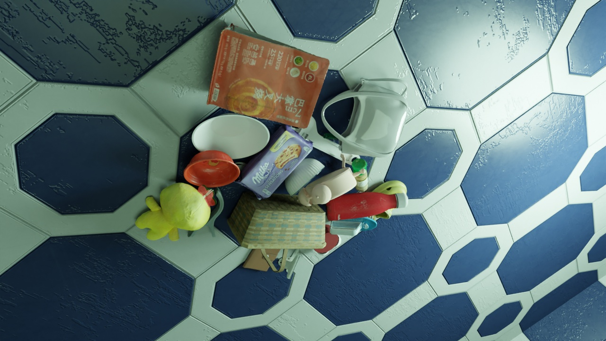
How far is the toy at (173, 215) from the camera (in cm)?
105.5
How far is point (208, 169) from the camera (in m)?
1.008
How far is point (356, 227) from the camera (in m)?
1.266
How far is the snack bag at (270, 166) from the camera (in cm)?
107.6
